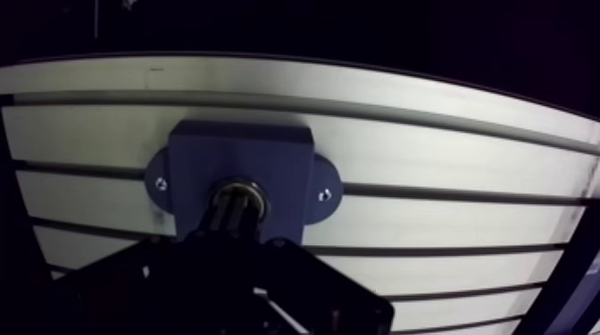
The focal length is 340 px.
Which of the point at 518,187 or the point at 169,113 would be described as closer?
the point at 169,113

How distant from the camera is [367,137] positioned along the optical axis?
0.196 m

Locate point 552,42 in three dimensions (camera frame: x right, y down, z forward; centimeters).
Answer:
(17.3, -9.1, 17.0)

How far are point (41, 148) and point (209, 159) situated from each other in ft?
0.437

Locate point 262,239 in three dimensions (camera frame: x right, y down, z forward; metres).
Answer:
(-0.020, 0.036, 0.193)

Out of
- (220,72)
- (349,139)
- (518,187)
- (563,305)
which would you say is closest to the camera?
(220,72)

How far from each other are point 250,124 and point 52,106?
13.3cm

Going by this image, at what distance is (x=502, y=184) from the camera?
0.215 metres

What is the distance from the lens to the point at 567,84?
0.184 metres

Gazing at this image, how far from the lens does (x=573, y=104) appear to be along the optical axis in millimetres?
191

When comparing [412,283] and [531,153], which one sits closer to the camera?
[531,153]

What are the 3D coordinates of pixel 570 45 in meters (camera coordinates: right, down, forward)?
(0.193, -0.092, 0.170)

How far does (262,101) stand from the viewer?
18.9 cm

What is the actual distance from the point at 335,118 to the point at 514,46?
12.8cm

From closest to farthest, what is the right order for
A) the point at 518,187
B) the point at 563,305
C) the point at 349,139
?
the point at 349,139 < the point at 518,187 < the point at 563,305

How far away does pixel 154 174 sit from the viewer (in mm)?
190

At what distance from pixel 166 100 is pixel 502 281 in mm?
309

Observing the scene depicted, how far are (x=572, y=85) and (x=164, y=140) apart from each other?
28.5 centimetres

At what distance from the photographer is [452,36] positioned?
0.173 m

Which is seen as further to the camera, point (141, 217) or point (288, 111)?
point (141, 217)

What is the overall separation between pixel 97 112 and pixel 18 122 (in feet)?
0.238

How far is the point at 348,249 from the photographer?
0.240 metres

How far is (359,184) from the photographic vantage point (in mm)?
217
